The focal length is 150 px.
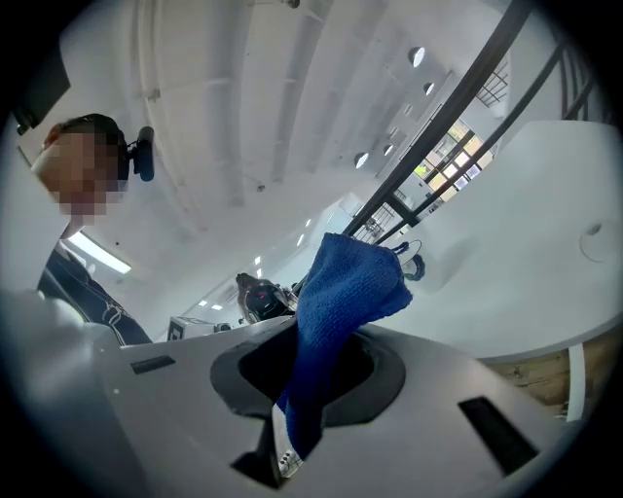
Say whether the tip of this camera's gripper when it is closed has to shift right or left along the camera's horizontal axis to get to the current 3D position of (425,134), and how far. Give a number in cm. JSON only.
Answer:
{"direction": "right", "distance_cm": 50.1}

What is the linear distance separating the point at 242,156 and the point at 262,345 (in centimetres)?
362.1

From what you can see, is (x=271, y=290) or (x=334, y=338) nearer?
(x=334, y=338)

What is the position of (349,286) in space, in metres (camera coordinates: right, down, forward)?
(0.021, 0.023, 0.080)

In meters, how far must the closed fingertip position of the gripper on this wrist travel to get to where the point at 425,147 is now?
0.81

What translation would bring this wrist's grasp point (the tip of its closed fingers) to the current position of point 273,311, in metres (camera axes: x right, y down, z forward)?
(-0.312, 0.482, 1.004)

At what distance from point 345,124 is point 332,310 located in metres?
5.65

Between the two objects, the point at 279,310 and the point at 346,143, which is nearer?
the point at 279,310

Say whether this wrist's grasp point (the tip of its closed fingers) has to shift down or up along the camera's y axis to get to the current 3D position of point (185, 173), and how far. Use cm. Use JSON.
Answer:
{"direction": "up", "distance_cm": 132.1}

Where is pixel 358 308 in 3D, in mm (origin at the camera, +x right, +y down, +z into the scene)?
(25, 34, 74)

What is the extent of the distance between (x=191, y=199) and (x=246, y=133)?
1724 millimetres

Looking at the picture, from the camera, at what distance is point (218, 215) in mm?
3260

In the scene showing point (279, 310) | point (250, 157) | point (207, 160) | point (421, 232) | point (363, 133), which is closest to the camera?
point (421, 232)

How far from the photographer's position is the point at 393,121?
441.5 cm

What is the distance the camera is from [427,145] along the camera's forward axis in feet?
1.56

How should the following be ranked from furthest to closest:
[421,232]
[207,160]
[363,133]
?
[363,133] > [207,160] > [421,232]

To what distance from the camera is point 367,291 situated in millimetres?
76

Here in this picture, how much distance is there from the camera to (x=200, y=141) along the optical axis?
1.78 metres

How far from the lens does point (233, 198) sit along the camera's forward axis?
3.31 m

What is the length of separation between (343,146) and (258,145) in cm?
332.2

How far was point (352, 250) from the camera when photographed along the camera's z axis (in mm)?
96

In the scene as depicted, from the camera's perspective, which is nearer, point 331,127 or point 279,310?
point 279,310

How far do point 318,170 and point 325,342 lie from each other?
5585mm

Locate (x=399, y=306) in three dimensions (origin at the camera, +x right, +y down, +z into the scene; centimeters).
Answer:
(5.1, 3.6, 7.5)

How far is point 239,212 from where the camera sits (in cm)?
366.1

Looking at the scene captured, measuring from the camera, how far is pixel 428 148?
48.6cm

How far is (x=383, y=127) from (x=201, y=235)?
7342mm
